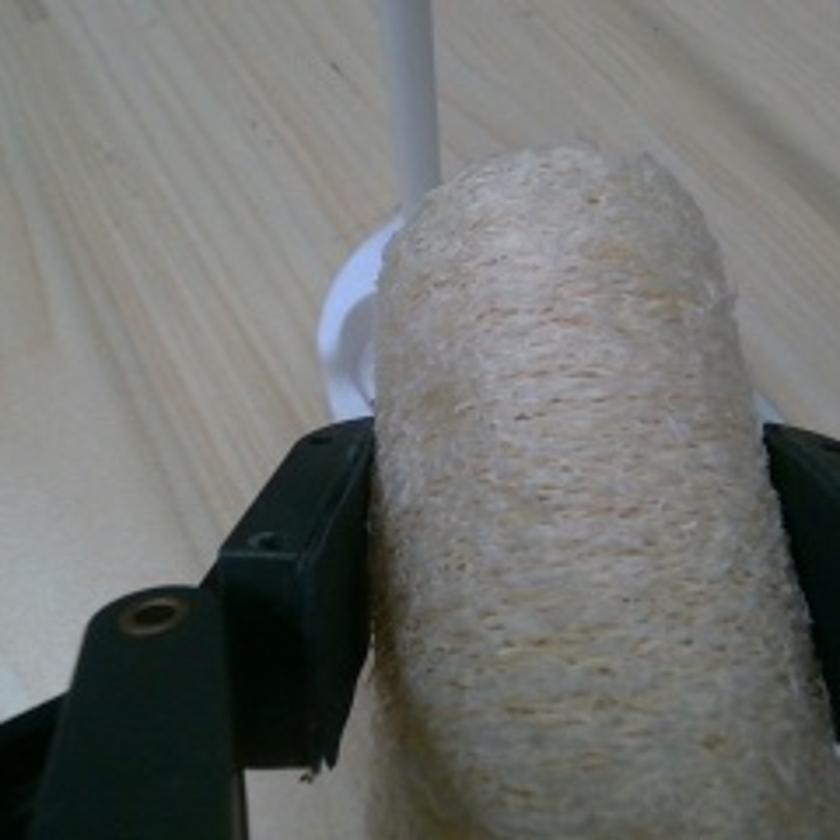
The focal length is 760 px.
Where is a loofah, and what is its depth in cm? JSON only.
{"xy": [603, 708], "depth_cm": 6.6}
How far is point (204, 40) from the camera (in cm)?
19.3
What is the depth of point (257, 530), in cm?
7.2
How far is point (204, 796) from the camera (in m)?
0.048
